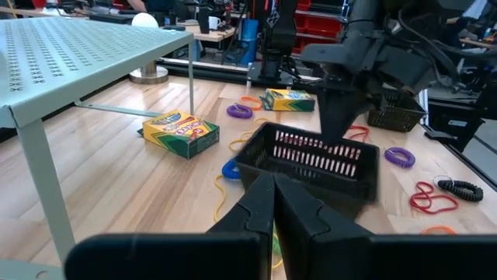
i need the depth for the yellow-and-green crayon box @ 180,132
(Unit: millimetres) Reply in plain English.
I'd say 369mm.
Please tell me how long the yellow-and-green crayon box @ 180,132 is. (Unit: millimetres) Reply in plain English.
It measures roughly 109mm.
